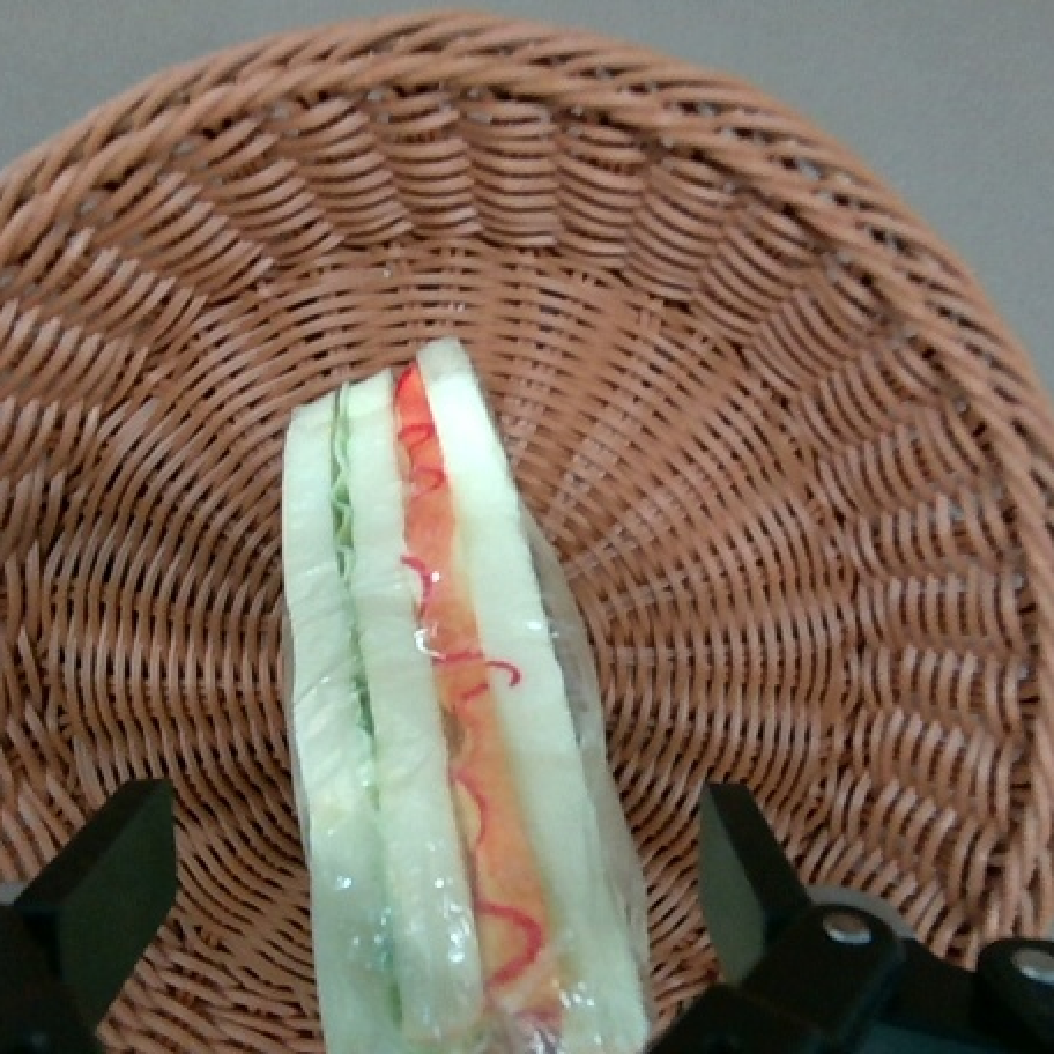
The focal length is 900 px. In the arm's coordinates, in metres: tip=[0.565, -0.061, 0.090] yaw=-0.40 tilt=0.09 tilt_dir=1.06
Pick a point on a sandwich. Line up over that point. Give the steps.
Sandwich: pixel (447, 731)
Where the gripper would land: (443, 798)
Offset right in the image: about 0.002 m
Offset up in the image: about 0.016 m
Image right, in the arm's axes = (cos(yaw), sin(yaw)) = (cos(-0.40), sin(-0.40)) = (0.921, -0.389)
Image up, in the arm's axes = (-sin(yaw), cos(yaw)) = (0.389, 0.921)
Move = offset right * image right + offset up * image up = 0.002 * (0.921, -0.389) + 0.016 * (0.389, 0.921) = (0.008, 0.014) m
New position = tip + move = (0.565, -0.061) + (0.008, 0.014) = (0.573, -0.047) m
Length of the move = sqrt(0.008^2 + 0.014^2) = 0.016 m
Lined up before moving (within 0.02 m)? 0.016 < 0.02, so yes
